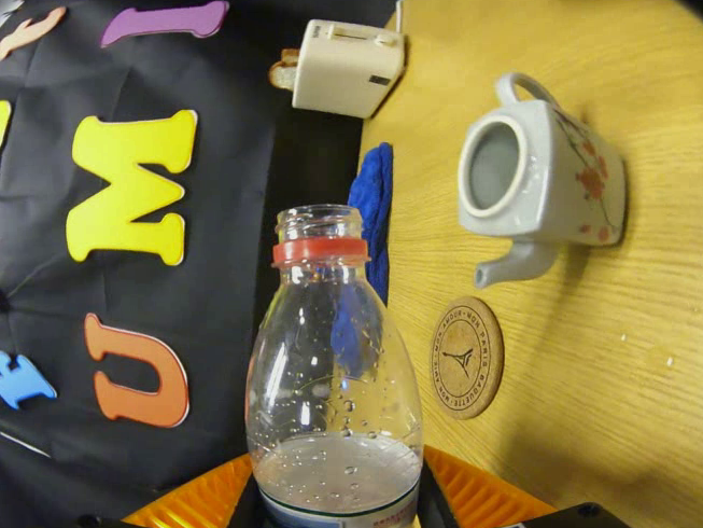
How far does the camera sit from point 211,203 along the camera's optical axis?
0.598 metres

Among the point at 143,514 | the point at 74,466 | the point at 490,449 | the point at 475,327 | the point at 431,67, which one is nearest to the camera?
the point at 143,514

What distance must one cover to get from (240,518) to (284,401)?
0.047 metres

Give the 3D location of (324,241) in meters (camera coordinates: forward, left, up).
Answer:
(0.098, 0.008, 0.007)

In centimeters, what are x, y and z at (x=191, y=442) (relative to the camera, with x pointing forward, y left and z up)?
(63.0, 37.4, -45.4)

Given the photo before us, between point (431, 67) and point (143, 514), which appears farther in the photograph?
point (431, 67)

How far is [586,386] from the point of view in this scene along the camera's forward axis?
11.8 cm

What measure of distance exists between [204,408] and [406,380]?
0.706m

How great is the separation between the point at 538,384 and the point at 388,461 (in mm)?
108

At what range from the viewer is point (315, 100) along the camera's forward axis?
50.6 centimetres

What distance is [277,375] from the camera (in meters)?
0.090

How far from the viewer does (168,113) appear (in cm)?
56.2

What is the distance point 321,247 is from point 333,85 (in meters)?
0.466

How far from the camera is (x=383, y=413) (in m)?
0.090

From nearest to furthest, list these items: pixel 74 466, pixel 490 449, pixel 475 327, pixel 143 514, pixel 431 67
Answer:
pixel 143 514, pixel 490 449, pixel 475 327, pixel 431 67, pixel 74 466

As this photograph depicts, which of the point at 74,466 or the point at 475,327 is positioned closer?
the point at 475,327

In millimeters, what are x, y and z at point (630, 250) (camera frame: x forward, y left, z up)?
(109, -116, 12)

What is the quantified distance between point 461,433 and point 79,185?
0.809 metres

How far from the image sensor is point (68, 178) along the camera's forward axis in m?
0.536

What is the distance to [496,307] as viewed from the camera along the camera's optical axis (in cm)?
19.9

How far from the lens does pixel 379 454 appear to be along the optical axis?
8.5 cm

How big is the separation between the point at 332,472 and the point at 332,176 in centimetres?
62.0
